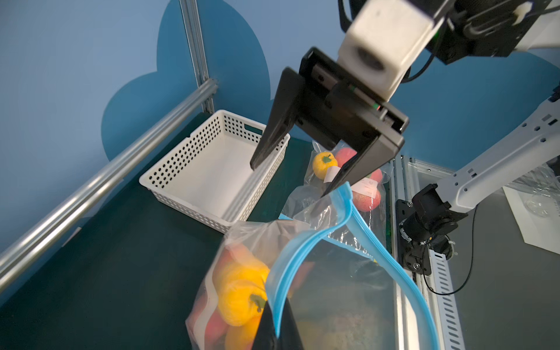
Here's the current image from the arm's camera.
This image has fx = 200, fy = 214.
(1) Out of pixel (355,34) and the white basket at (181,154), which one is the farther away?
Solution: The white basket at (181,154)
